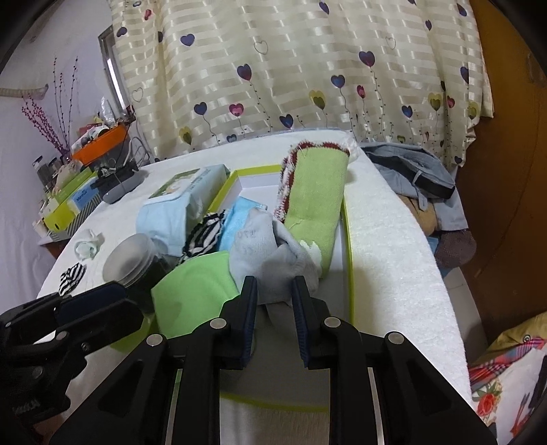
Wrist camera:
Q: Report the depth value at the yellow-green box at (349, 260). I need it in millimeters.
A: It's 152 mm away.
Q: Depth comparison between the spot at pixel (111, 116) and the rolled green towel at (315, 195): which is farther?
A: The spot at pixel (111, 116) is the more distant one.
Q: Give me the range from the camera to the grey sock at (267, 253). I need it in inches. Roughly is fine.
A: Maybe 5 in.
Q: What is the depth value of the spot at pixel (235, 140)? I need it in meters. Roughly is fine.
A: Roughly 0.70 m.
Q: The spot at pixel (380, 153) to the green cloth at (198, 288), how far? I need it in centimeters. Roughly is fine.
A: Roughly 63 cm in a straight line.
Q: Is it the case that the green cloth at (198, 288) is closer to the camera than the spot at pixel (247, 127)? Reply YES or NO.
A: YES
